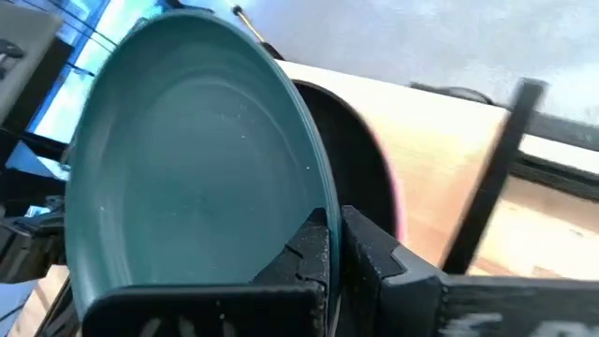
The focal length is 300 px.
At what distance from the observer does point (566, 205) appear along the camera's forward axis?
0.885 ft

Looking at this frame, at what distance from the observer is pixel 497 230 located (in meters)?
0.288

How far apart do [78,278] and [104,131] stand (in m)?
0.089

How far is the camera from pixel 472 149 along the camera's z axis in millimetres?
182

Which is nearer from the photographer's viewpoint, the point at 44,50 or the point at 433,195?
the point at 433,195

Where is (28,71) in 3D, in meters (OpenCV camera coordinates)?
(-0.559, -0.196, 0.607)

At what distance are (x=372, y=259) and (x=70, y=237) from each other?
0.649ft

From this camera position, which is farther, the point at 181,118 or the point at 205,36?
the point at 181,118

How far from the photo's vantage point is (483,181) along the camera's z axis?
14.6 centimetres

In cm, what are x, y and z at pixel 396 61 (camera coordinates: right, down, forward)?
(40.5, -47.9, 135.0)

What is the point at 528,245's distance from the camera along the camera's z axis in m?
0.274

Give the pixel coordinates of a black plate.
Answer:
[355, 140]

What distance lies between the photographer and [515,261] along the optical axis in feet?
0.904

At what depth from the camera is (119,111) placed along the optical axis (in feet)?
0.591

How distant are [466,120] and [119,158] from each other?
21.8 cm

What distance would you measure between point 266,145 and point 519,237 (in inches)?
10.65

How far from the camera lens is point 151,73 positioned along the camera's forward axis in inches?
6.43

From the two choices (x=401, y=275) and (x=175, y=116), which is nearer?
(x=401, y=275)
